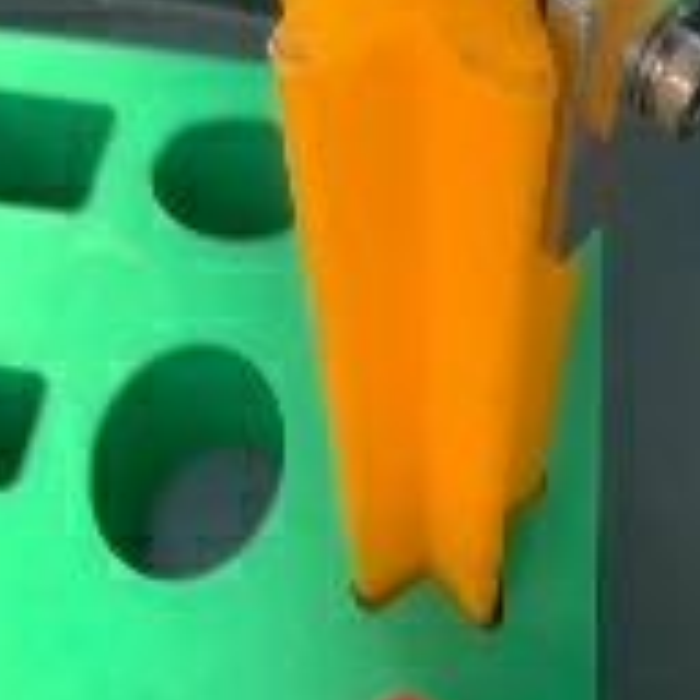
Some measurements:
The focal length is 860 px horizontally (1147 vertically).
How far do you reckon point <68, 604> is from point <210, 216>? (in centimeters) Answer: 12.1cm.
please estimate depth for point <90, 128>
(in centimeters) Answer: 30.0cm.
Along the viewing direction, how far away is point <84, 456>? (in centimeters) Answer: 24.3cm.
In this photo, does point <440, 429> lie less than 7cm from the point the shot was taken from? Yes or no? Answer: No.
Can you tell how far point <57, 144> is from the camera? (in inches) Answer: 12.1in.
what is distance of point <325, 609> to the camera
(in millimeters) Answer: 222mm.
